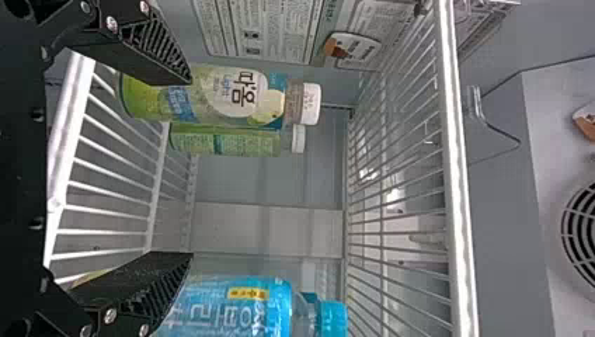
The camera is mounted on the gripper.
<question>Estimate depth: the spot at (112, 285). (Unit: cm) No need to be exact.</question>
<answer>13 centimetres</answer>
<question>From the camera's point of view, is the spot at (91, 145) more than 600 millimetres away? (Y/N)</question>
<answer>N</answer>
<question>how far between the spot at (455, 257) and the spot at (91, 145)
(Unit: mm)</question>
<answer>286 millimetres</answer>
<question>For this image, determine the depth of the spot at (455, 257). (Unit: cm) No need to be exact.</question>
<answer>21 centimetres</answer>
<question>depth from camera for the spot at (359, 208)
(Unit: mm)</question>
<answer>482 millimetres</answer>
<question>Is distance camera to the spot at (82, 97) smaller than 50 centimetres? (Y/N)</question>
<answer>Y</answer>
